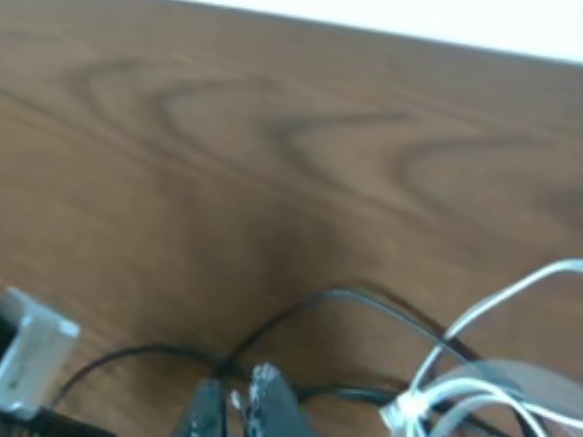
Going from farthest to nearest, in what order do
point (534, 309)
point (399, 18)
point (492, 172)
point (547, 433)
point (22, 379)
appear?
point (399, 18) → point (492, 172) → point (534, 309) → point (547, 433) → point (22, 379)

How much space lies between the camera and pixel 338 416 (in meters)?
0.439

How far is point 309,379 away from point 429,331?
0.080 m

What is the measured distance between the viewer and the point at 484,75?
509mm

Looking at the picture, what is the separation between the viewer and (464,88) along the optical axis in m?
0.509

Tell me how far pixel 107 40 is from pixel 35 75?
2.92 inches

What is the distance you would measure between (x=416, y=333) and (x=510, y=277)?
6.7 centimetres

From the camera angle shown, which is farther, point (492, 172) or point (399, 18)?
point (399, 18)

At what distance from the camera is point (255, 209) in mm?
510

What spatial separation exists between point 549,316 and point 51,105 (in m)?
0.428

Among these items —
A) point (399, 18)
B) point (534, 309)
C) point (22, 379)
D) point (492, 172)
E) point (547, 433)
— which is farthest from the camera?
point (399, 18)

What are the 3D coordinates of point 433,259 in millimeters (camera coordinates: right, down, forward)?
(90, 26, 465)

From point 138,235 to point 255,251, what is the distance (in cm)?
9.5

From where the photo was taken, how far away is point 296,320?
47.0 cm

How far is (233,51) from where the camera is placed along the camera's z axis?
57.4cm

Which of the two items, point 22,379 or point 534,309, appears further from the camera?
point 534,309

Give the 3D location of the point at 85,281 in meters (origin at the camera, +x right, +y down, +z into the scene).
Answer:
(-0.155, 0.047, 0.520)

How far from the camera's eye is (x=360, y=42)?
1.793ft

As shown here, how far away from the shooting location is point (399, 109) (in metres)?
0.514

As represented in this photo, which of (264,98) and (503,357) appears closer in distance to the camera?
(503,357)

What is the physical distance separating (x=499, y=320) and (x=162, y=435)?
22.4 centimetres

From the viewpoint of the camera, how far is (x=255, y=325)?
47.5 centimetres

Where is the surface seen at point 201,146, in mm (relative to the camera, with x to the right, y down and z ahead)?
(-71, -56, 544)
